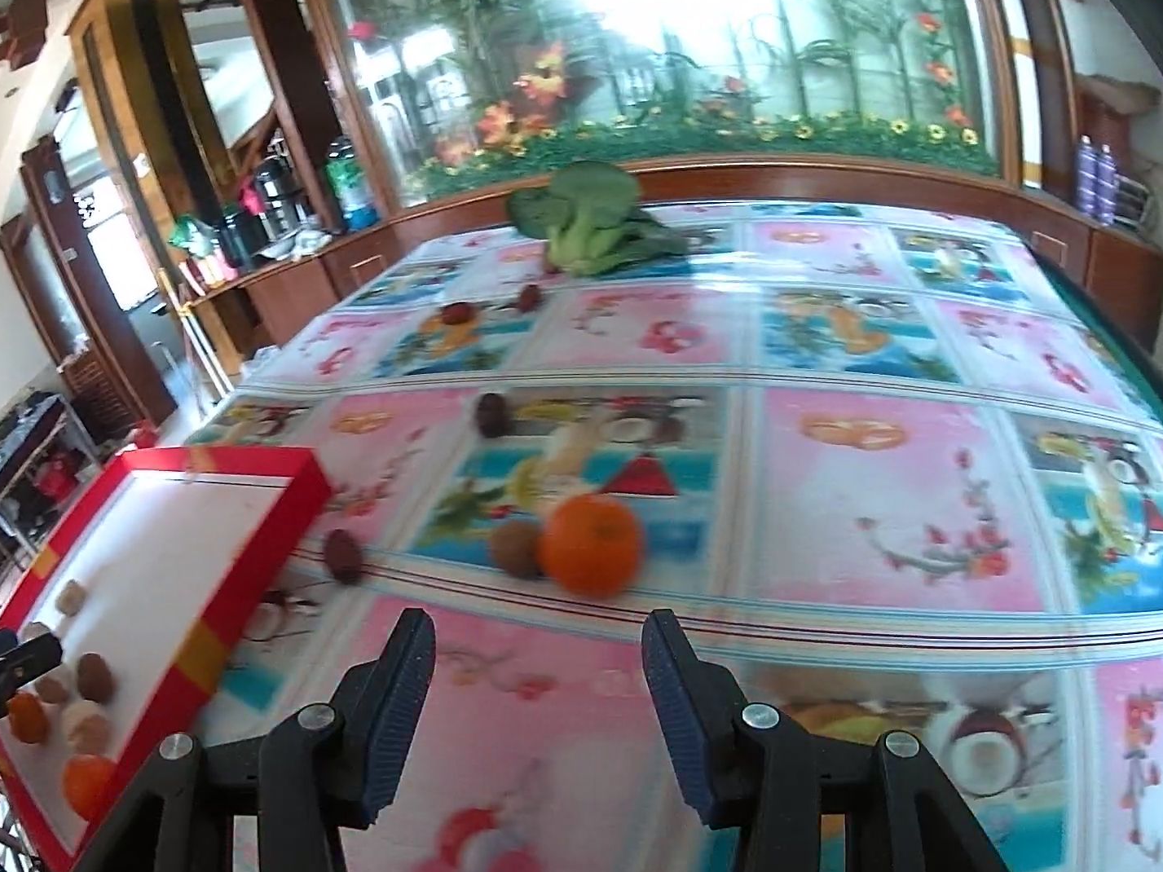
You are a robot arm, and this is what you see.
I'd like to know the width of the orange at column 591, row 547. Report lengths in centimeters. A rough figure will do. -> 3
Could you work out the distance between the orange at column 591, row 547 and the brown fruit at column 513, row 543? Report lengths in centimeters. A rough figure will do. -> 3
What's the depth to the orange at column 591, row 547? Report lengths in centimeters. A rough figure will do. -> 16
